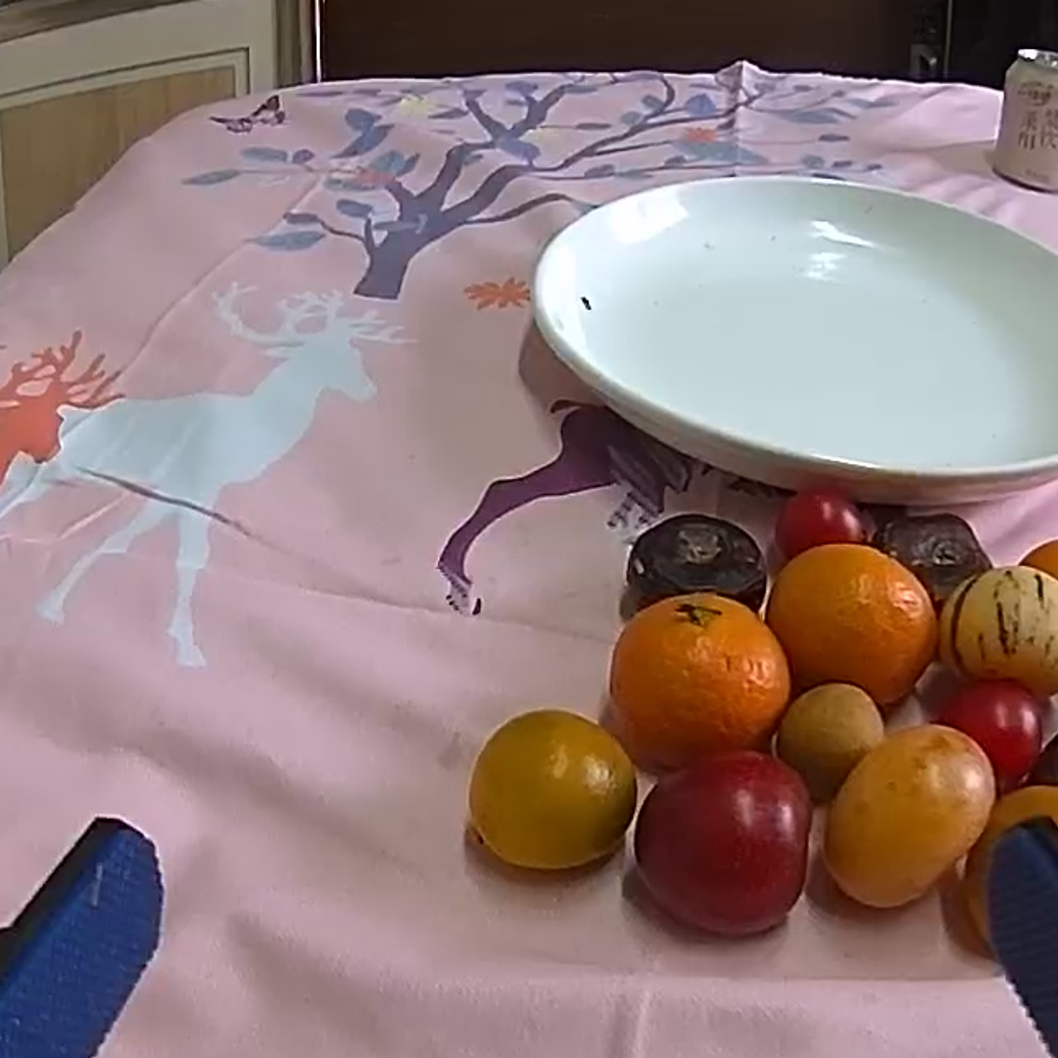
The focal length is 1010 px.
If the striped cream-coloured fruit located at 1014,627 were spun around to face directly toward the dark red plum, which side of the picture would it be facing, left or right?
Answer: left
Suppose two copies of the striped cream-coloured fruit located at 1014,627 slid sideways at the same speed in opposite directions. Which way, right or left, is the one that exits the photo first going?
Answer: right
Would the dark red plum survive a crop that discards the left half of the image?
Answer: yes
If y coordinates were measured upward from the bottom edge of the photo, which of the dark red plum or the striped cream-coloured fruit located at 1014,627 would have the smaller y?
Answer: the dark red plum
